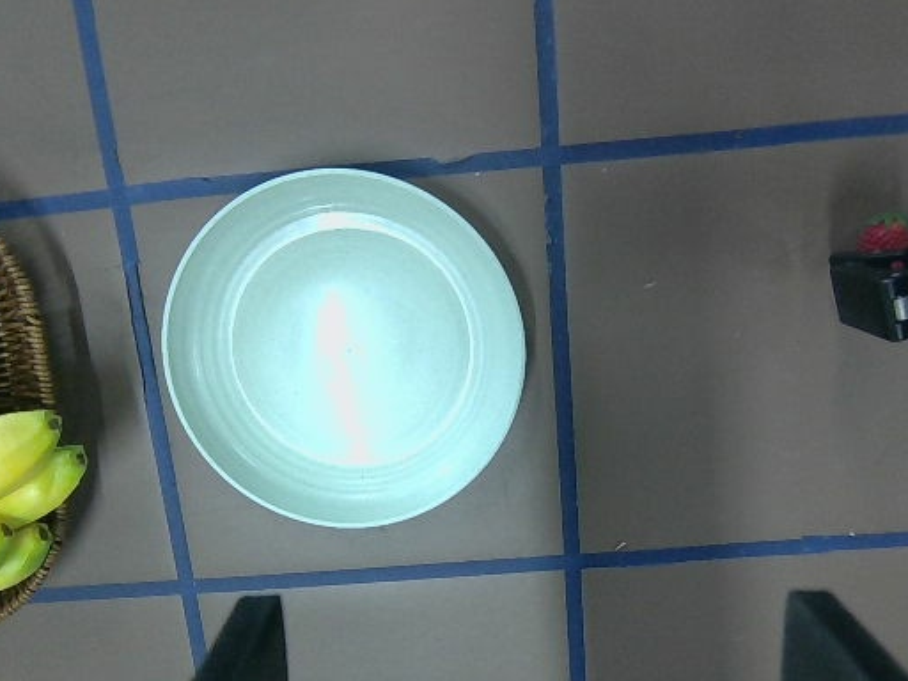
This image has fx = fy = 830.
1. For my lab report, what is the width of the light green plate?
approx. 19.6cm
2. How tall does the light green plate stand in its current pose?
approx. 2.4cm
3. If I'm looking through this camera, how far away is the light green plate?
approx. 46.5cm
